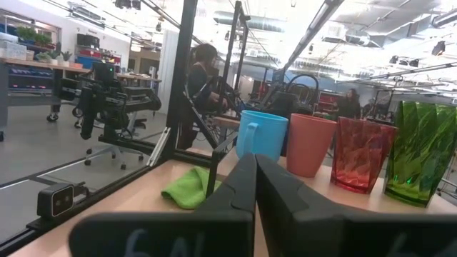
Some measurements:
Which way must the green tumbler at (424, 143) move to reach the cup at (311, 129), left or right? -> left
To reach the green tumbler at (424, 143), does the light-blue mug at (262, 126) need to go left or right, judging by the image? -> right
Would the gripper, opening to 0.03 meters, be wide enough for the cup at (311, 129)? -> no
